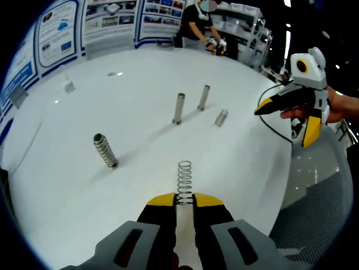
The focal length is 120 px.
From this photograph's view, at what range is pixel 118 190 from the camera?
0.399ft

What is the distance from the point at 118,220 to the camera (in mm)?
97

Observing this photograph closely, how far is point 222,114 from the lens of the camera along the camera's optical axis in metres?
0.240

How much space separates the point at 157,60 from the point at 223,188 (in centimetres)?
60.5

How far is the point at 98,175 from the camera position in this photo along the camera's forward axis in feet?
0.416

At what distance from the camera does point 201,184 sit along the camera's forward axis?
14.7 centimetres

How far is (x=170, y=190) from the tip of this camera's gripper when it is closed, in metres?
0.028

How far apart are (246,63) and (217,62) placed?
184.3cm

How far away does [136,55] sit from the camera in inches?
22.99

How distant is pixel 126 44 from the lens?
0.687 metres

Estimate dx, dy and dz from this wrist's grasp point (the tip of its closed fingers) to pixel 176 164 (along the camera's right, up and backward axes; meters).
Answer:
(-0.011, 0.022, -0.046)

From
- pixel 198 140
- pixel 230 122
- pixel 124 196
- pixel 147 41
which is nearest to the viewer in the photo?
pixel 124 196

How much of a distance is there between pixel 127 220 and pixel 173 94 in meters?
0.275

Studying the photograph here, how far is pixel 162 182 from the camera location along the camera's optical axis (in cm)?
14.1

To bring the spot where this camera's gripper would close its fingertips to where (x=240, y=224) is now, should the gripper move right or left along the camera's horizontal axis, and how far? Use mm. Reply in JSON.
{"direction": "right", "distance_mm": 31}

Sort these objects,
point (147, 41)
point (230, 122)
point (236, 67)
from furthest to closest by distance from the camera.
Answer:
point (147, 41) → point (236, 67) → point (230, 122)

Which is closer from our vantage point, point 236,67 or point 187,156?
point 187,156

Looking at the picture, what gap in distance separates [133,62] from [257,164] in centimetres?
61.9

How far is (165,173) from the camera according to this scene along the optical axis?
150 mm

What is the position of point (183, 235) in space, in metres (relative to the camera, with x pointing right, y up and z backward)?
(0.002, -0.109, -0.101)

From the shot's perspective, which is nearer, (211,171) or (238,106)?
(211,171)

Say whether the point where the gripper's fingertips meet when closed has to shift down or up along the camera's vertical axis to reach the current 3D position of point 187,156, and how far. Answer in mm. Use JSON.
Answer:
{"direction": "up", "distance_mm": 30}

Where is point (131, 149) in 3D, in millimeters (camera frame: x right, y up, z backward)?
(-73, -17, -164)

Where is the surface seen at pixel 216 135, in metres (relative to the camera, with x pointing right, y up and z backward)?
(0.064, 0.005, -0.212)

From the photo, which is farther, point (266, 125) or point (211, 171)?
point (266, 125)

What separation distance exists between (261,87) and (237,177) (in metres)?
0.695

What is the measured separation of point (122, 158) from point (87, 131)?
97 mm
